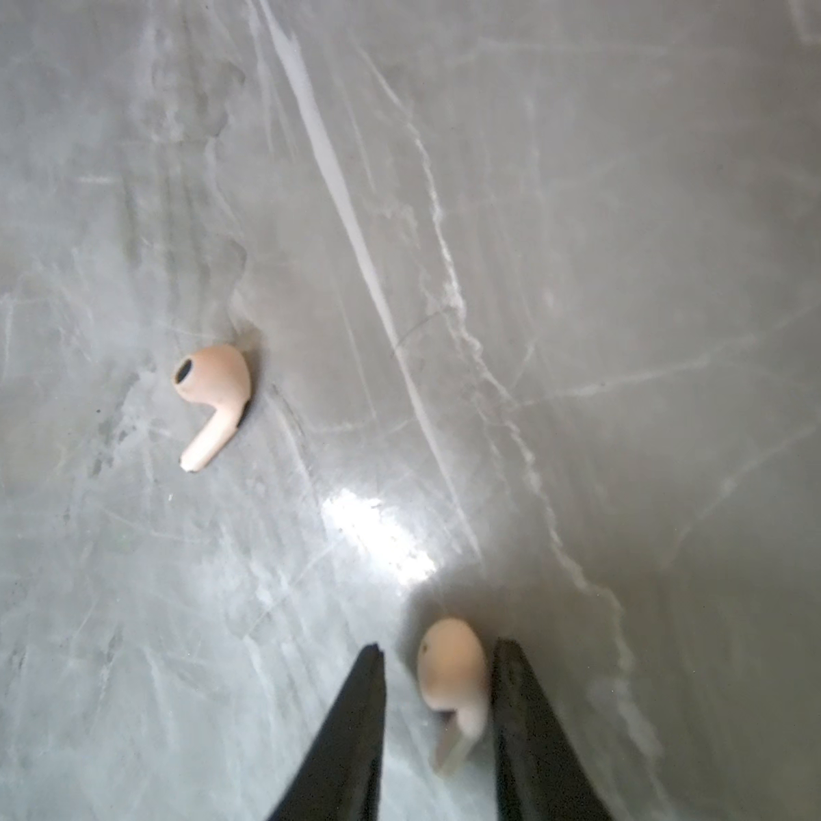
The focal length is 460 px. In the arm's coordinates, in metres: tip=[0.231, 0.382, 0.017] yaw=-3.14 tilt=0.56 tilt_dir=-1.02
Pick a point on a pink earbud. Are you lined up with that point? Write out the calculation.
Pink earbud: at (451, 668)
Where the gripper would land: (432, 672)
Error right in the image ≈ 0.005 m
Error up in the image ≈ 0.002 m
Image right, in the arm's axes = (cos(yaw), sin(yaw)) = (cos(-3.14), sin(-3.14)) = (-1.000, -0.002)
Image up, in the arm's axes = (-sin(yaw), cos(yaw)) = (0.002, -1.000)
Move = error right · image right + error up · image up = 0.005 · (-1.000, -0.002) + 0.002 · (0.002, -1.000) = (-0.005, -0.002) m
Target = tip + move = (0.231, 0.382) + (-0.005, -0.002) = (0.226, 0.380) m
Length of the move = √((-0.005)² + (-0.002)²) = 0.005 m
Lined up (within 0.02 m)? 0.005 < 0.02, so yes
